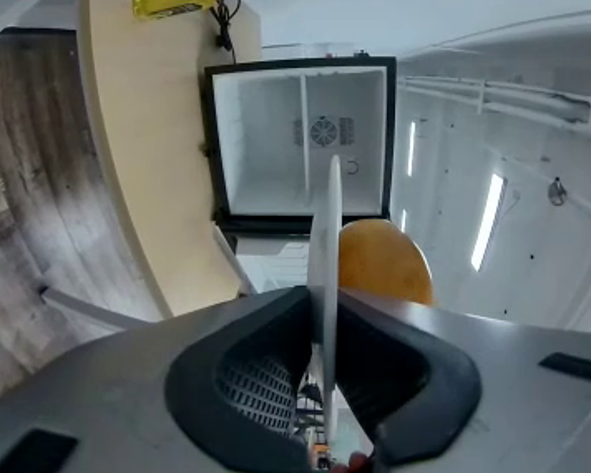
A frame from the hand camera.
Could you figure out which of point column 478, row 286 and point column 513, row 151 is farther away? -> Point column 478, row 286.
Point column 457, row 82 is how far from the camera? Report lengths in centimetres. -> 217 centimetres.
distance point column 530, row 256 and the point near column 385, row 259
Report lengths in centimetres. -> 353 centimetres.
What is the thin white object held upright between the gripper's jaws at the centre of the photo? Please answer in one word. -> Plate
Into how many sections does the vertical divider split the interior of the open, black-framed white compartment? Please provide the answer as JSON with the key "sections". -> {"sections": 2}
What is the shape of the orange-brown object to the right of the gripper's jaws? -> The visible part of the orange-brown object has a rounded, oval outline.
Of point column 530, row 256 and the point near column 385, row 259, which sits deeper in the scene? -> Point column 530, row 256.
